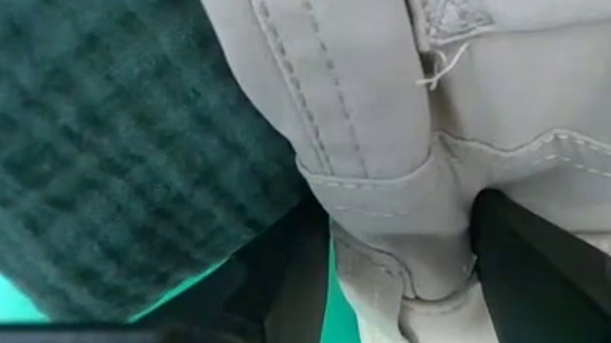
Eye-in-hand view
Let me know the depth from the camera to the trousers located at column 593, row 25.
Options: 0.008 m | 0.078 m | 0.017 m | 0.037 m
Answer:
0.078 m
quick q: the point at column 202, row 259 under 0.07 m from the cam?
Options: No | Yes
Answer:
No
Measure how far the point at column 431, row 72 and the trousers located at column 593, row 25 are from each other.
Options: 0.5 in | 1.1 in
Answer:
1.1 in
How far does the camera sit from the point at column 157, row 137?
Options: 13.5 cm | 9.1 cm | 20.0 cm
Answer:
9.1 cm
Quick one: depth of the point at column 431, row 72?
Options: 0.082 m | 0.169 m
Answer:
0.082 m
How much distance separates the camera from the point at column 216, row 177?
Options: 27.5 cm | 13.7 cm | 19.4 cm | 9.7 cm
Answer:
9.7 cm
